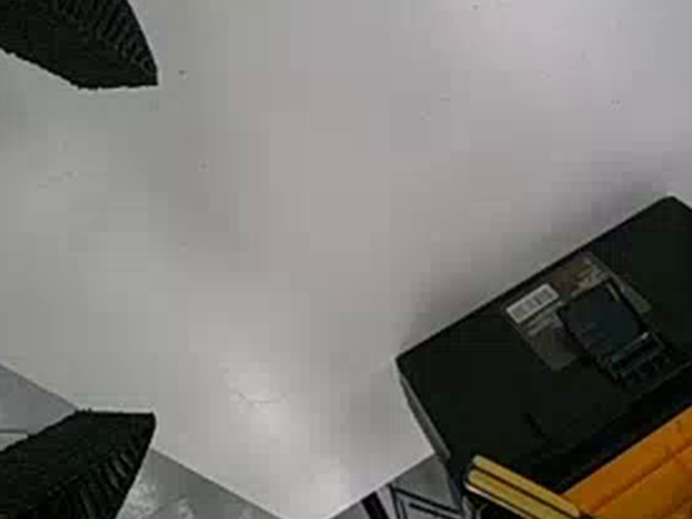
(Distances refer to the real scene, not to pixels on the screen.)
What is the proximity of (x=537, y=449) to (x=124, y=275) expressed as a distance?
1.062 ft

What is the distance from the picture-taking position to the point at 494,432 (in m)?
0.436

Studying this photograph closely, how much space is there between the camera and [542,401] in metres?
0.441

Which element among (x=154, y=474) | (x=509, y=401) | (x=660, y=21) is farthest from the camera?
(x=154, y=474)

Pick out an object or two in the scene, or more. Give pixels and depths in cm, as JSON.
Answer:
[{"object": "barcode label", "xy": [539, 301], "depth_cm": 49.9}, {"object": "chunky latch", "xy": [615, 328], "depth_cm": 45.2}]

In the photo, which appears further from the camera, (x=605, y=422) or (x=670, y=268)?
(x=670, y=268)

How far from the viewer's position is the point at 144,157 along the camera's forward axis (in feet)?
0.835

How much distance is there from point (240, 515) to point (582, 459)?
7.122 ft

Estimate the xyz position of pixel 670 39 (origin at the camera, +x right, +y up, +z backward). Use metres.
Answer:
(0.229, 0.155, -0.373)

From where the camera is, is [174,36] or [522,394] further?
[522,394]

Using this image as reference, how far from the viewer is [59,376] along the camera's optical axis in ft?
1.069

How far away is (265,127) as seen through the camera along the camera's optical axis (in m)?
0.273

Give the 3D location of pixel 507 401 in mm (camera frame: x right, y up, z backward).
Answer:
(134, -118, -450)

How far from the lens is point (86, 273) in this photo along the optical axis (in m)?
0.285

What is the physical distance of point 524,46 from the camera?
0.315 metres

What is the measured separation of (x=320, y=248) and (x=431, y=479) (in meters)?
3.243

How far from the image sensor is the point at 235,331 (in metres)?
0.373

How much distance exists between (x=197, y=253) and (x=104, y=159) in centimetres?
7.9
